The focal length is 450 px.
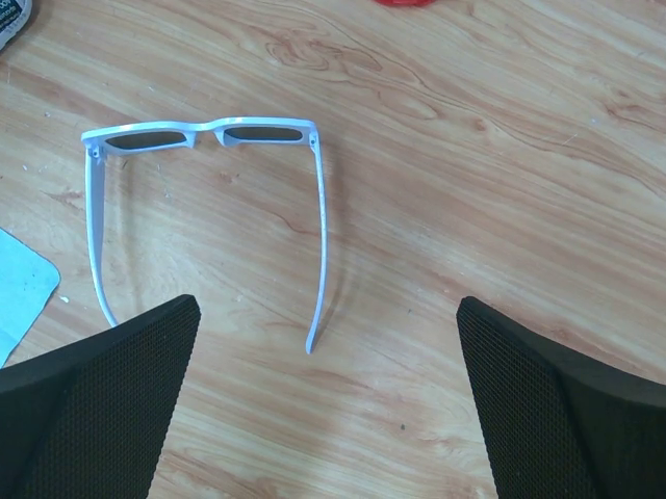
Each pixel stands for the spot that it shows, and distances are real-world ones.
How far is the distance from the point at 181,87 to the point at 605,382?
0.32m

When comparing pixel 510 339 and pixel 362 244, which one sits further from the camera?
pixel 362 244

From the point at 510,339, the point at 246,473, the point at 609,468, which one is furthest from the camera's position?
the point at 246,473

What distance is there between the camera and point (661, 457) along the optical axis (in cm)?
5.4

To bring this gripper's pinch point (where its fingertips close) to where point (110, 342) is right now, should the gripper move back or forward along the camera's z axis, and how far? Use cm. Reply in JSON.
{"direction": "back", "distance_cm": 4.8}

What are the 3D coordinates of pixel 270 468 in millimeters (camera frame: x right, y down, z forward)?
(-44, 153, 314)

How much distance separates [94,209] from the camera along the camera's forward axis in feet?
0.95

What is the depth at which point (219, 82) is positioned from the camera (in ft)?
1.03

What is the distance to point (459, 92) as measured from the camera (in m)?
0.31

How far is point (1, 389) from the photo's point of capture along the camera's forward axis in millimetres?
72

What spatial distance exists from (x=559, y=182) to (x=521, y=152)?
3.4cm

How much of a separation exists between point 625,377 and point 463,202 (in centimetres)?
24.3

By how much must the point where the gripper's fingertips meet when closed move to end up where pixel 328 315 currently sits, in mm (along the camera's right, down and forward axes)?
(-1, 27, 165)

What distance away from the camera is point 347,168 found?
0.32 meters

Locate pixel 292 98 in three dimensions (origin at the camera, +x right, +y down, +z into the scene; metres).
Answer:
(-0.028, -0.107, 0.315)

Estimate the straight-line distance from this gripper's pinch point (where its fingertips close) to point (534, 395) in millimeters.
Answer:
74

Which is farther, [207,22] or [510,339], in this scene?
[207,22]

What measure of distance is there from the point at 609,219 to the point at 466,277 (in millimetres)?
111

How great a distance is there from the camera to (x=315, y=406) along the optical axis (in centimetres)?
31.4

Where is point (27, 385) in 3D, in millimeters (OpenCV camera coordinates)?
(-50, 22, 75)

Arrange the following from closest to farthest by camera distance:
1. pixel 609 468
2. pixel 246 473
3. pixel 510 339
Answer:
pixel 609 468
pixel 510 339
pixel 246 473

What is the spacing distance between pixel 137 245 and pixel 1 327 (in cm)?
11.1

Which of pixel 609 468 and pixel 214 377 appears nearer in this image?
pixel 609 468

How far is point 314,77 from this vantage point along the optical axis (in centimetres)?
31.5

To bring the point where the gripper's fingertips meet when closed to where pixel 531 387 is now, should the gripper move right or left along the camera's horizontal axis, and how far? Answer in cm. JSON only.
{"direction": "right", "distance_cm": 4.3}

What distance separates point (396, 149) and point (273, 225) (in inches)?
4.02

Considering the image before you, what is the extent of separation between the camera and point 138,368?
0.357ft
